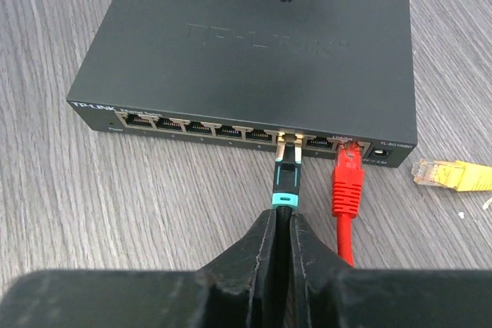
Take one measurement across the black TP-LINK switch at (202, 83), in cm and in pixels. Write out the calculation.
Real size ~ 16.0 cm
Edges: (73, 83), (413, 83)
Apparent size = 413 - 73 = 340 px
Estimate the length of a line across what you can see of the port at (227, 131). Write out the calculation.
Real size ~ 1.2 cm
Edges: (216, 130), (241, 133)
Apparent size = sqrt((241 - 216)**2 + (133 - 130)**2) = 25 px
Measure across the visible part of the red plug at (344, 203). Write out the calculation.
Real size ~ 1.2 cm
Edges: (332, 203), (358, 204)
Apparent size = sqrt((358 - 332)**2 + (204 - 203)**2) = 26 px
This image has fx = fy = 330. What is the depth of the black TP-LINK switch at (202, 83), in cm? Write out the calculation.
Distance from the camera = focal length * real size / apparent size = 330 * 16.0 / 340 = 15.5 cm
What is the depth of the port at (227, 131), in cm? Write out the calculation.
Distance from the camera = focal length * real size / apparent size = 330 * 1.2 / 25 = 15.8 cm
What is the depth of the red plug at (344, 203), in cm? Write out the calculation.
Distance from the camera = focal length * real size / apparent size = 330 * 1.2 / 26 = 15.2 cm
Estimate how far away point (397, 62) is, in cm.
16.5
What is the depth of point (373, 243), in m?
0.154
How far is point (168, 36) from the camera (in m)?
0.162
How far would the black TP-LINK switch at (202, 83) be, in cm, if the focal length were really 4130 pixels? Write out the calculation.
Distance from the camera = focal length * real size / apparent size = 4130 * 16.0 / 340 = 194.4 cm
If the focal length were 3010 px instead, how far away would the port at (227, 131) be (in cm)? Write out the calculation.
Distance from the camera = focal length * real size / apparent size = 3010 * 1.2 / 25 = 144.5 cm
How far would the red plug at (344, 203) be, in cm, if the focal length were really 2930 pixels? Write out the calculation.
Distance from the camera = focal length * real size / apparent size = 2930 * 1.2 / 26 = 135.2 cm
